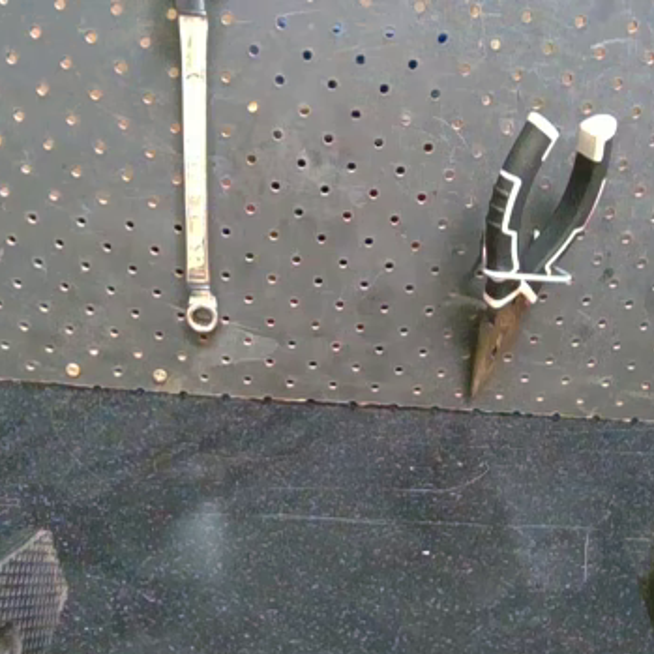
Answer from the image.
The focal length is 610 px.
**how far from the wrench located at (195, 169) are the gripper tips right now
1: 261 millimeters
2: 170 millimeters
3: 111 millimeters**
1

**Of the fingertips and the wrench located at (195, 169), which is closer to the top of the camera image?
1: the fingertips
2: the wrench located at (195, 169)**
2

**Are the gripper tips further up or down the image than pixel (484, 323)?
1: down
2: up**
1

